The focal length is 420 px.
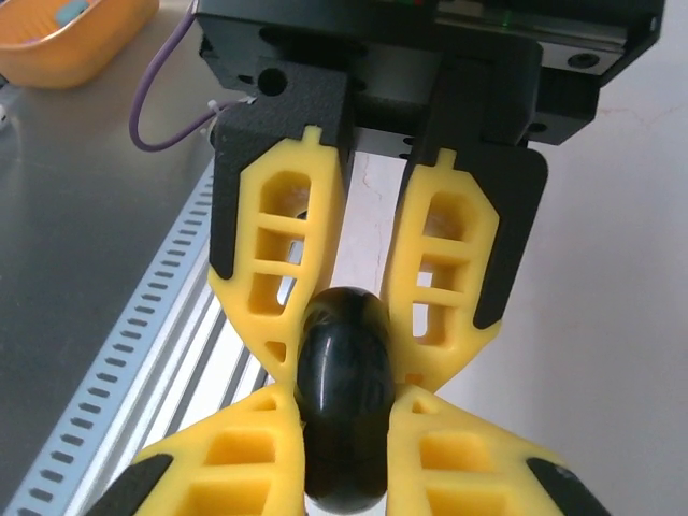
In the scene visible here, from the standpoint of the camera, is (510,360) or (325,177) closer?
(325,177)

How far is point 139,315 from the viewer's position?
331 millimetres

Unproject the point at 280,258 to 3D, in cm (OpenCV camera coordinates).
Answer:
(-1.5, 0.1, 10.2)

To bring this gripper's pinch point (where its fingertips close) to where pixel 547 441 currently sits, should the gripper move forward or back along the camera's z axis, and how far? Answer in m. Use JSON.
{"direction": "forward", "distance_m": 0.142}

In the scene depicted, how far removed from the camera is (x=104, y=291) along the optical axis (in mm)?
351

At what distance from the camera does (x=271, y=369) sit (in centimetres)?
10.2

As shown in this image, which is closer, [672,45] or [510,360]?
[510,360]

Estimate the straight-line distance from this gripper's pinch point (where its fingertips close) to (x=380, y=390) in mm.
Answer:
18

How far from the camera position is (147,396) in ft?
0.96

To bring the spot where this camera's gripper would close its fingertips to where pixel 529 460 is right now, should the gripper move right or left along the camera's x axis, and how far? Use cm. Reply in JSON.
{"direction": "right", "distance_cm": 2.6}

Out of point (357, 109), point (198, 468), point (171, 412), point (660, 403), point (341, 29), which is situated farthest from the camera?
point (171, 412)

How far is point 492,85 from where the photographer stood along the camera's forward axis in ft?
0.28

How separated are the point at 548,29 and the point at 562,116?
26 millimetres

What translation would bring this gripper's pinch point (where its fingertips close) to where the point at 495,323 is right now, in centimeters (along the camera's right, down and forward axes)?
(3.3, -1.9, 0.1)

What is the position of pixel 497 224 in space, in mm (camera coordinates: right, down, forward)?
(33, -7, 89)

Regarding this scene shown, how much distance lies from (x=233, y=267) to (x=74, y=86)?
23.39 inches

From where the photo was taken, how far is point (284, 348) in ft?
0.34

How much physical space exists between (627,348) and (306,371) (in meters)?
0.26

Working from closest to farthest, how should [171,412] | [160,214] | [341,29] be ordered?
[341,29], [171,412], [160,214]

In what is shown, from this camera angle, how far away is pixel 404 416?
76 mm

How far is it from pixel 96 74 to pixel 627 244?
2.064 ft

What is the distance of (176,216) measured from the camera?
0.39 m

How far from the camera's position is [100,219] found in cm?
40.1

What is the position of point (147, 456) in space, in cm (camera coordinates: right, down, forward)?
(-2.9, 3.0, 6.3)

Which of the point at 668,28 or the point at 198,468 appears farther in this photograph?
the point at 668,28

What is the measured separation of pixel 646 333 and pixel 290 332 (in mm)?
260

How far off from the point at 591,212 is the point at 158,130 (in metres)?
0.43
